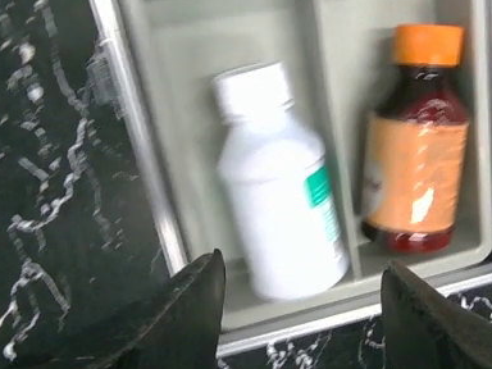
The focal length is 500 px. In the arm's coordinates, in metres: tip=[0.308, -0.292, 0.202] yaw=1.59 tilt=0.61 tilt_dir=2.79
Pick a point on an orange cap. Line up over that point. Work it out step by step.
Orange cap: pixel (422, 44)
Going straight down, the gripper lands at: (265, 206)
Gap right in the image ≈ 0.067 m
Gap up in the image ≈ 0.064 m
Image right, in the arm's axes = (cos(yaw), sin(yaw)) = (cos(1.59), sin(1.59)) = (-0.019, 1.000)
Image up, in the arm's axes = (-sin(yaw), cos(yaw)) = (-1.000, -0.019)
Move = gap right * image right + gap up * image up = 0.067 * (-0.019, 1.000) + 0.064 * (-1.000, -0.019) = (-0.065, 0.066) m
New position = tip + move = (0.308, -0.292) + (-0.065, 0.066) = (0.243, -0.226) m
Length of the move = sqrt((-0.065)^2 + 0.066^2) = 0.093 m
Lined up already (within 0.02 m)? 0.093 >= 0.02, so no
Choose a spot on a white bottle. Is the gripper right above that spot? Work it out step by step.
White bottle: pixel (273, 174)
Going straight down, the gripper lands at: (265, 206)
Gap right in the image ≈ 0.003 m
Gap up in the image ≈ 0.014 m
Image right, in the arm's axes = (cos(yaw), sin(yaw)) = (cos(1.59), sin(1.59)) = (-0.019, 1.000)
Image up, in the arm's axes = (-sin(yaw), cos(yaw)) = (-1.000, -0.019)
Move = gap right * image right + gap up * image up = 0.003 * (-0.019, 1.000) + 0.014 * (-1.000, -0.019) = (-0.014, 0.003) m
New position = tip + move = (0.308, -0.292) + (-0.014, 0.003) = (0.294, -0.289) m
Length of the move = sqrt((-0.014)^2 + 0.003^2) = 0.014 m
Lined up (within 0.02 m)? 0.014 < 0.02, so yes
